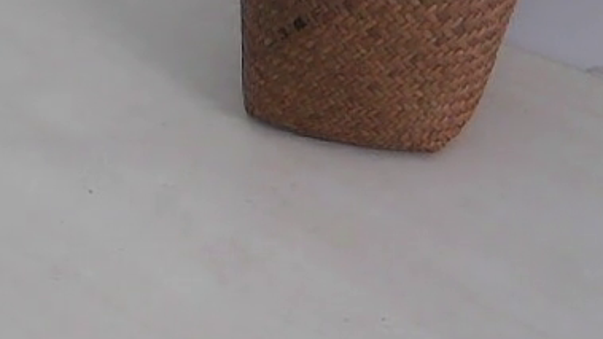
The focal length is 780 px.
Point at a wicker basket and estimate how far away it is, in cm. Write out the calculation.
Location: (379, 16)
Edge pixels: (242, 28), (506, 28)
Span in pixels = 506 − 242 = 264 px
Physical span ≈ 17.6 cm
Distance = focal length × physical span ÷ span in pixels = 780 × 17.6 ÷ 264 = 52.0 cm
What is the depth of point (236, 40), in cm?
69.2
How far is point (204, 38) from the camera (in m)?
0.697
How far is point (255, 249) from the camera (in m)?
0.506
